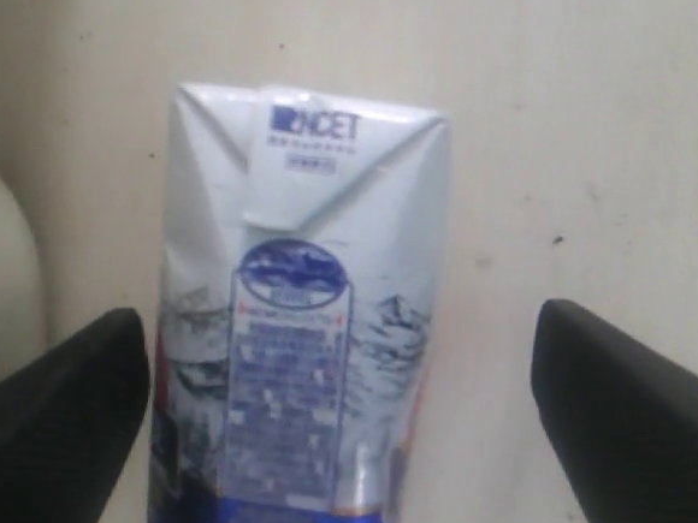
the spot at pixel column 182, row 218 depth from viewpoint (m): 0.09
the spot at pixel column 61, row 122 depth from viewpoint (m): 0.15
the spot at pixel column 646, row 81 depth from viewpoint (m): 0.13
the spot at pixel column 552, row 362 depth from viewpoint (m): 0.10
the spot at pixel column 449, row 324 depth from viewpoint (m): 0.15
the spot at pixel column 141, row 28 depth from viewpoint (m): 0.14
